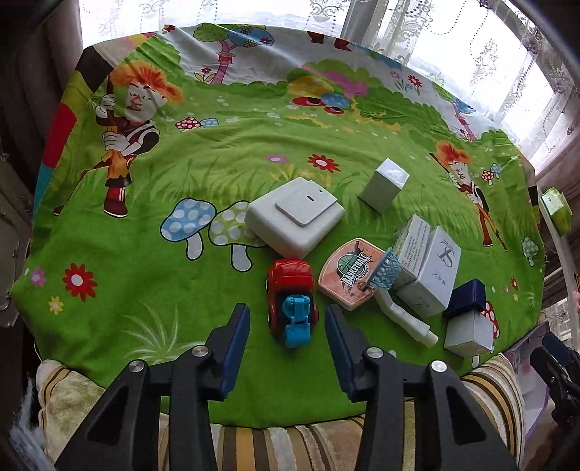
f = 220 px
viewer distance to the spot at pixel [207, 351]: 7.5 cm.
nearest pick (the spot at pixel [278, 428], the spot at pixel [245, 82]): The spot at pixel [278, 428].
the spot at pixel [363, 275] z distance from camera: 17.4 cm.
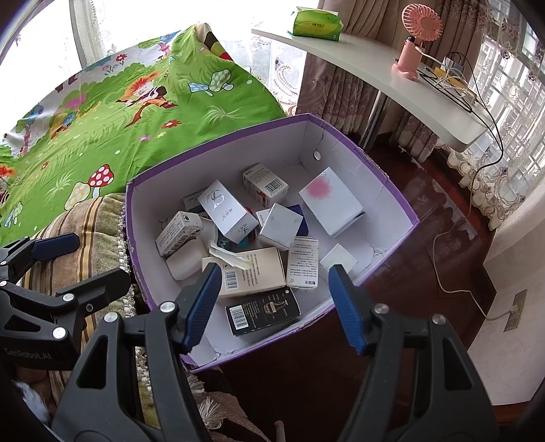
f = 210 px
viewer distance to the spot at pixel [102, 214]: 17.2 cm.
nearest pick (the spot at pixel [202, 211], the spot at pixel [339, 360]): The spot at pixel [202, 211].
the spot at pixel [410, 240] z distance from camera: 95.8 cm.
